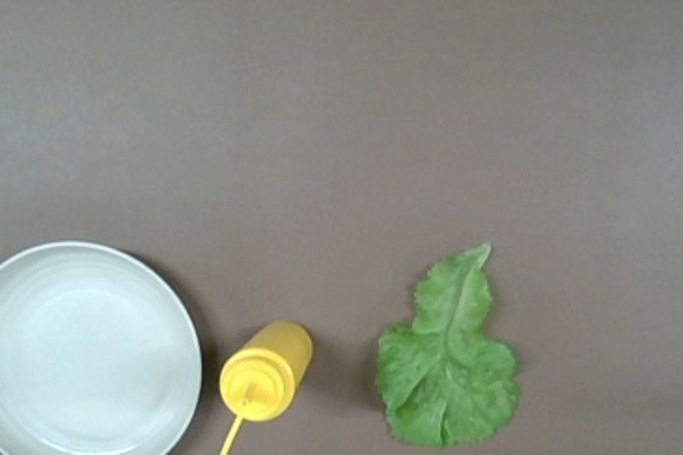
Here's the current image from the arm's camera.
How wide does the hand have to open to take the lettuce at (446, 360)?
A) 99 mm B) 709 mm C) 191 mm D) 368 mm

A)

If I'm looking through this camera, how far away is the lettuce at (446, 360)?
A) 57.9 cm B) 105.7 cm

A)

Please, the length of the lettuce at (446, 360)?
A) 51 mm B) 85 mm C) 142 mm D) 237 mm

C)

